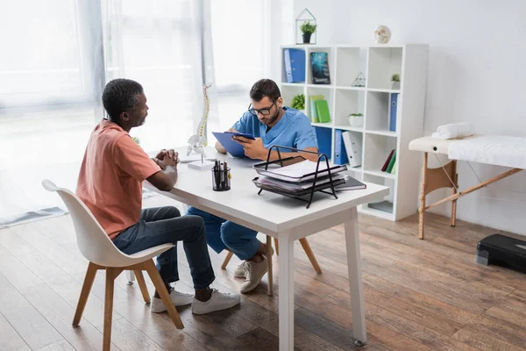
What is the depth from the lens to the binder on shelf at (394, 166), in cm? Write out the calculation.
Edge pixels: (397, 158), (393, 174)
True size parallel to the image plane ~ 12.4 cm
Apparent size = sqrt((397 - 393)**2 + (174 - 158)**2) = 16 px
Focal length ~ 510 px
Distance from the camera = focal length * true size / apparent size = 510 * 12.4 / 16 = 395.2 cm
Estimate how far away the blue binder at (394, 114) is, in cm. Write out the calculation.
Edge pixels: (394, 93), (392, 131)
True size parallel to the image plane ~ 28.7 cm
Apparent size = sqrt((394 - 392)**2 + (131 - 93)**2) = 38 px
Distance from the camera = focal length * true size / apparent size = 510 * 28.7 / 38 = 385.2 cm
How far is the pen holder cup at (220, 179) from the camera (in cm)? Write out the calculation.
Edge pixels: (221, 170), (221, 191)
True size parallel to the image plane ~ 8.9 cm
Apparent size = 191 - 170 = 21 px
Distance from the camera = focal length * true size / apparent size = 510 * 8.9 / 21 = 216.1 cm
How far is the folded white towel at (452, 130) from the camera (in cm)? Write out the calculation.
Edge pixels: (432, 134), (473, 129)
True size parallel to the image plane ~ 27.7 cm
Apparent size = sqrt((473 - 432)**2 + (134 - 129)**2) = 41 px
Distance from the camera = focal length * true size / apparent size = 510 * 27.7 / 41 = 344.6 cm
